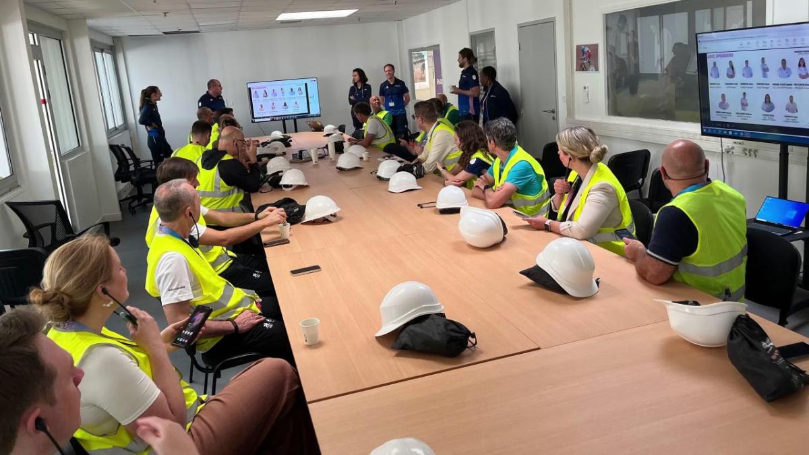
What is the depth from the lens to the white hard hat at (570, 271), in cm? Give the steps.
Opposite edges: (548, 243), (598, 290)
Physical size across the line of sight: about 28.4 cm
Size in pixels = sqrt((598 - 548)^2 + (290 - 243)^2) = 69 px
Focal length: about 630 px
Distance from the camera = focal length * physical size / size in pixels = 630 * 28.4 / 69 = 259.3 cm
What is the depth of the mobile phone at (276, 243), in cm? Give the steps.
Opposite edges: (263, 245), (289, 240)
Physical size across the line of sight: about 16.5 cm
Size in pixels = sqrt((289 - 263)^2 + (245 - 240)^2) = 26 px
Distance from the camera = focal length * physical size / size in pixels = 630 * 16.5 / 26 = 399.8 cm
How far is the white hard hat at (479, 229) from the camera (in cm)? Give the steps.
Opposite edges: (458, 227), (507, 228)
Physical size across the line of sight: about 26.3 cm
Size in pixels = sqrt((507 - 458)^2 + (228 - 227)^2) = 49 px
Distance from the camera = focal length * physical size / size in pixels = 630 * 26.3 / 49 = 338.1 cm
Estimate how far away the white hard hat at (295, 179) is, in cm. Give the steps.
Opposite edges: (279, 183), (308, 183)
Physical size across the line of sight: about 25.6 cm
Size in pixels = 308 - 279 = 29 px
Distance from the camera = focal length * physical size / size in pixels = 630 * 25.6 / 29 = 556.1 cm
